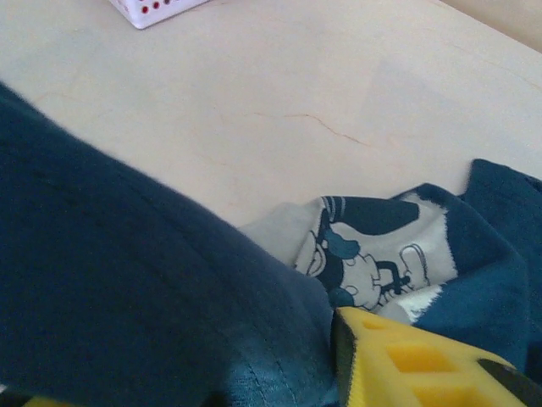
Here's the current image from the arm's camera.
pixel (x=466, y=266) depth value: 8.9 inches
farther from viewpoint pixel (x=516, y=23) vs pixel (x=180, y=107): Pixel (x=516, y=23)
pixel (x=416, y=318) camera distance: 8.7 inches
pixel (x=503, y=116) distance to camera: 14.2 inches
